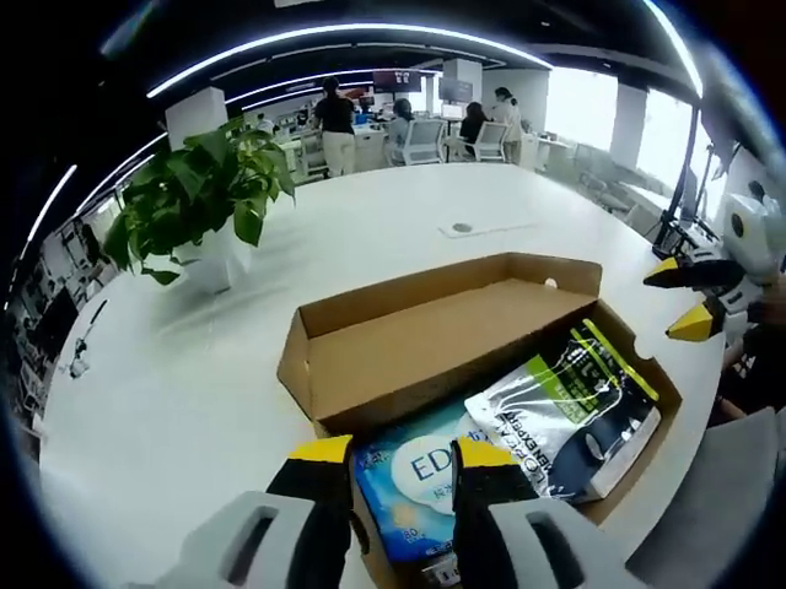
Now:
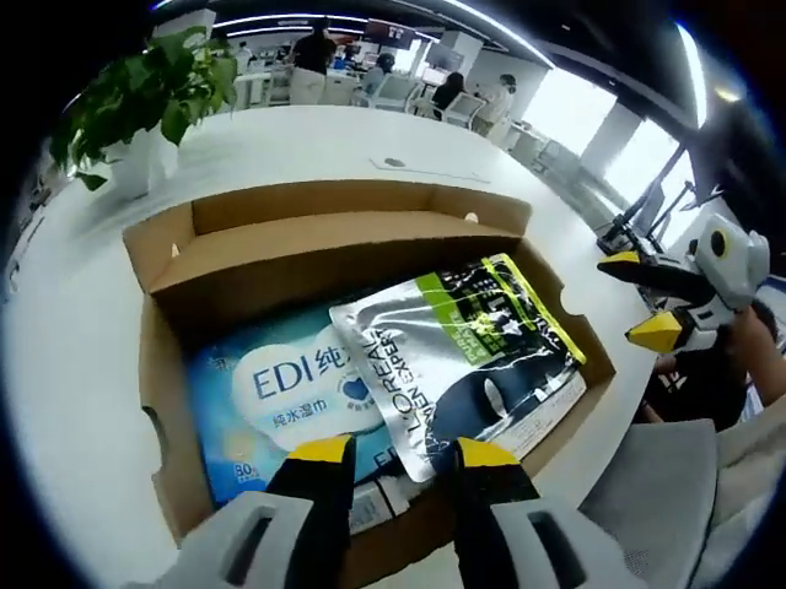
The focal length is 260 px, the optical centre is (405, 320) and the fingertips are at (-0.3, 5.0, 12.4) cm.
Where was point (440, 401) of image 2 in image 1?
[557, 457]
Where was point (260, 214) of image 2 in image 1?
[363, 313]
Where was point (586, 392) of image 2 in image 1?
[660, 422]
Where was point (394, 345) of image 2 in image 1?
[519, 422]
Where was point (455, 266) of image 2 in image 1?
[551, 345]
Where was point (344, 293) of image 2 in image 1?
[470, 385]
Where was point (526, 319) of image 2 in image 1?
[610, 376]
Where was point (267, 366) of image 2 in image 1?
[421, 454]
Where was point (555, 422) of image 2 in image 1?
[638, 453]
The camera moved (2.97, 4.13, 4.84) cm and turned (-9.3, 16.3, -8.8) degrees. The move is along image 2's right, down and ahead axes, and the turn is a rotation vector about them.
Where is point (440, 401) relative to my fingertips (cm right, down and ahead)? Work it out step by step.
Match in image 1: (557, 457)
Lens distortion: too large to triangulate
Estimated depth ≈ 13.7 cm
Right of the camera = (x - centre x) · depth / focal length = (440 - 405) · 13.7 / 260 = 1.8 cm
Down from the camera = (y - centre y) · depth / focal length = (401 - 320) · 13.7 / 260 = 4.3 cm
Offset = (right, down, depth) - fingertips = (1.8, 4.3, 13.7) - (-0.3, 5.0, 12.4) = (2.1, -0.7, 1.3) cm
Between the fingers? maybe
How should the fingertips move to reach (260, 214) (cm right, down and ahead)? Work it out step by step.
Match in image 1: (363, 313)
Lens distortion: too large to triangulate
Estimated depth ≈ 22.1 cm
Right of the camera ≈ -14.9 cm
Down from the camera ≈ -11.0 cm
Offset = (right, down, depth) - fingertips = (-14.9, -11.0, 22.1) - (-0.3, 5.0, 12.4) = (-14.6, -16.0, 9.7) cm
Between the fingers? no
